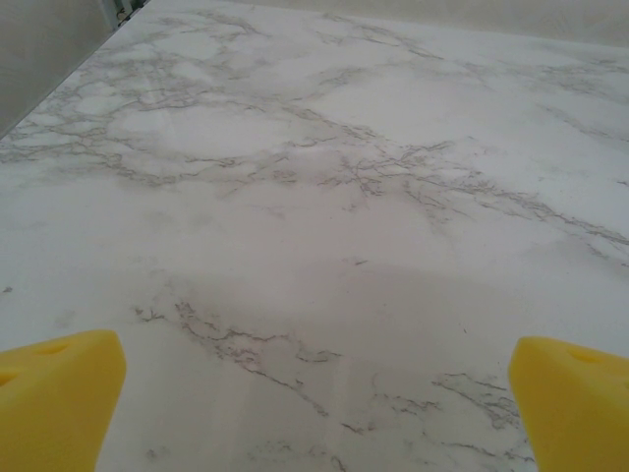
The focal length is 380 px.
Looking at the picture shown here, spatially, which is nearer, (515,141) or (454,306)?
(454,306)

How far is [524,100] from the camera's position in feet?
0.95

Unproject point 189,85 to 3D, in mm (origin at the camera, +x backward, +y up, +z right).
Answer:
(-291, 114, -94)

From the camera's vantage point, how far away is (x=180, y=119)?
0.27 meters

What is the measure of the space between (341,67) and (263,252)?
18.8 cm

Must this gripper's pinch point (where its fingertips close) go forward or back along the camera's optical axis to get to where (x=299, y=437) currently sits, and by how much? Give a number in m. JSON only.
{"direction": "forward", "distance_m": 0.054}

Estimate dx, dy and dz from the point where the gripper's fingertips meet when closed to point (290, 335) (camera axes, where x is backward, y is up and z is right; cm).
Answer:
(-7.9, -1.6, -1.1)

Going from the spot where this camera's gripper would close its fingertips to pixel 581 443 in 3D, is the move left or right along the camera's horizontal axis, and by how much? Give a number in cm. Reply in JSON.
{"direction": "right", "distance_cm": 4.9}

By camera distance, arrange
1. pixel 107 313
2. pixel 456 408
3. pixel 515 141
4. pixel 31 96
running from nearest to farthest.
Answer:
pixel 456 408 → pixel 107 313 → pixel 515 141 → pixel 31 96

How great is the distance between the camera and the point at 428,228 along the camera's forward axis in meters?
0.21

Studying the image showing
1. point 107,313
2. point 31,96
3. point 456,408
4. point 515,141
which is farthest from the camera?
point 31,96

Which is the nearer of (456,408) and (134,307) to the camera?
(456,408)

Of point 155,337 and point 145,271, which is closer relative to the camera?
point 155,337

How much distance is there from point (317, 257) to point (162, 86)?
19.3 cm

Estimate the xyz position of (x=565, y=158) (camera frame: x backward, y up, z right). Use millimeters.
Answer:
(-250, 50, 167)

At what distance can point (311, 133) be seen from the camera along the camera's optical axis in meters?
0.26

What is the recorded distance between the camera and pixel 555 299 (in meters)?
0.19

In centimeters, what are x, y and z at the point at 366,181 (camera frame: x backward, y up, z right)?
(-23.3, 3.3, 3.2)

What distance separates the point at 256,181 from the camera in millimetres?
231

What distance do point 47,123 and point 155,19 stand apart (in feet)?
0.53

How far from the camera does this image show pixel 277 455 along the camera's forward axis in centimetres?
14.5

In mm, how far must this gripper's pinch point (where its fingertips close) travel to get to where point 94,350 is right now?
51

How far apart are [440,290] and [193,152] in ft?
0.56

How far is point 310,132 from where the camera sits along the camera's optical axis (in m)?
0.26

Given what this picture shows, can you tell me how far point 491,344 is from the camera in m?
0.17

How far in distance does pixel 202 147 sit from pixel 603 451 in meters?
0.24

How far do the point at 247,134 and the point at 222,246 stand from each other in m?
0.09
